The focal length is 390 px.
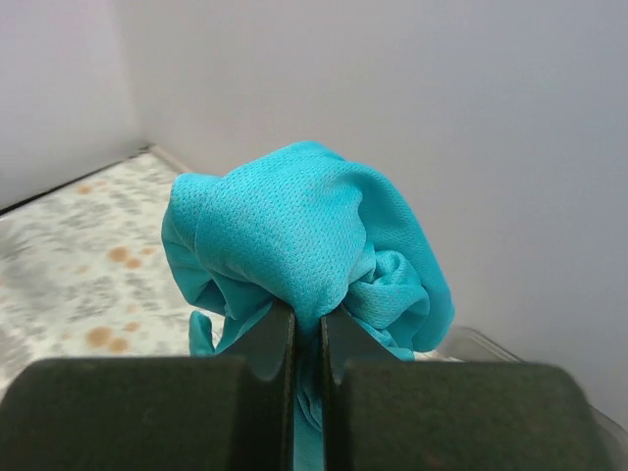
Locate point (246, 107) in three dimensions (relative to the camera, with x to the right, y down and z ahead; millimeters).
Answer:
(-125, -245, 712)

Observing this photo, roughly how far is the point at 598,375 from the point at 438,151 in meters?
0.40

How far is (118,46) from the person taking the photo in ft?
2.80

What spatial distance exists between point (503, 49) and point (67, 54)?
824 millimetres

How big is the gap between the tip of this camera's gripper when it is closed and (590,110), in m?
0.40

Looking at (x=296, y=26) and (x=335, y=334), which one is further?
(x=296, y=26)

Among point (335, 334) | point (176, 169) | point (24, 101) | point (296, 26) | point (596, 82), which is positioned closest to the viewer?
point (335, 334)

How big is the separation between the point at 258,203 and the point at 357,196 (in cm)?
3.4

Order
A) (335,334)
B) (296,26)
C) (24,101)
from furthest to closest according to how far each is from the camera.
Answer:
(24,101) → (296,26) → (335,334)

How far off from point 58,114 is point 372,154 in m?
0.71

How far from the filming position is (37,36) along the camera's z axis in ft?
2.39

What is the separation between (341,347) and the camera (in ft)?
0.28

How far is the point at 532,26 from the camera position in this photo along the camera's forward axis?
0.39m

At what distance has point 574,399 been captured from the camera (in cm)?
3.1

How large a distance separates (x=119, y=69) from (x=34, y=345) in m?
0.63

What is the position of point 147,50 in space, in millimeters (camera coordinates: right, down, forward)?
(-352, -400, 806)

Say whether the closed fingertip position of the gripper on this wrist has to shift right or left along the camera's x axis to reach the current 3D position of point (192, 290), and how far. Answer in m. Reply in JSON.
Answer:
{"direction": "left", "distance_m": 0.048}

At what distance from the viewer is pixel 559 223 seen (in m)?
0.47

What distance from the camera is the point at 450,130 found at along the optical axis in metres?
0.49

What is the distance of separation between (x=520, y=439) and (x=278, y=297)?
9.4 cm

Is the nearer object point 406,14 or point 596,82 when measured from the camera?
point 596,82

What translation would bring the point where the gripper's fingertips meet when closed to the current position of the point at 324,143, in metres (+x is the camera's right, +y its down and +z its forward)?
(0.018, -0.179, 0.491)

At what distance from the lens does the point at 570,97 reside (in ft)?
1.30

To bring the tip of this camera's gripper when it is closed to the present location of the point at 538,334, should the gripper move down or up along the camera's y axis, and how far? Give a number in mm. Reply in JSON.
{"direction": "down", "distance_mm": 123}

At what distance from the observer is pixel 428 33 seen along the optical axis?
1.473 feet

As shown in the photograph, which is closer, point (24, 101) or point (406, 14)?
point (406, 14)

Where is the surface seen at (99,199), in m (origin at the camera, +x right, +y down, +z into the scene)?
(-0.488, -0.091, 0.869)
